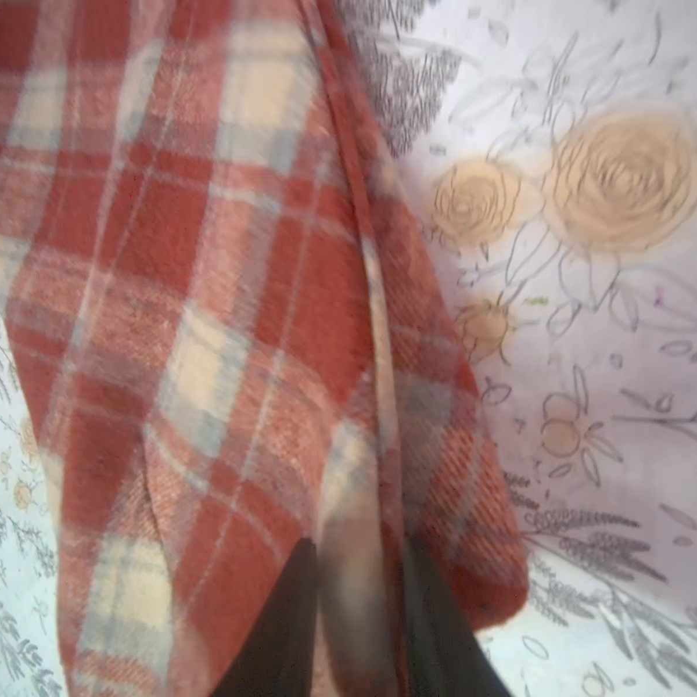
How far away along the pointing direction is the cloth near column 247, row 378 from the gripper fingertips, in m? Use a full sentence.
Along where the gripper points, the separation between its tips and the cloth is 0.054 m.
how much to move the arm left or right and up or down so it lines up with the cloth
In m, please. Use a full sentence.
Centering the claw on the cloth means moving it 0.037 m to the left and 0.016 m up.
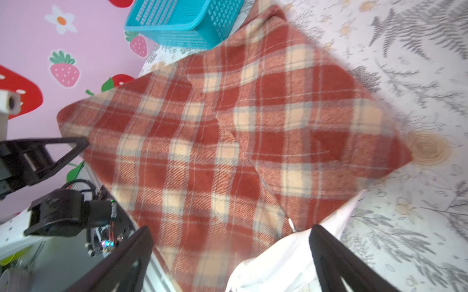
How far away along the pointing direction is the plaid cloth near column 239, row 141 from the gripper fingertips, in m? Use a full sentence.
Along where the gripper points, the separation between its tips and the plaid cloth is 0.212 m.
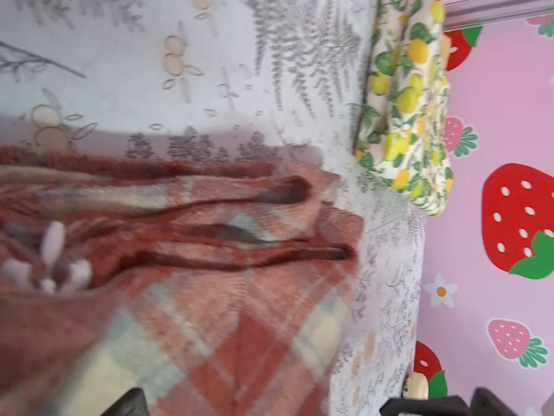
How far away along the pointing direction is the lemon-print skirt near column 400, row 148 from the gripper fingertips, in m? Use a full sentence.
Along where the gripper points, the separation between its tips and the lemon-print skirt is 0.244 m.
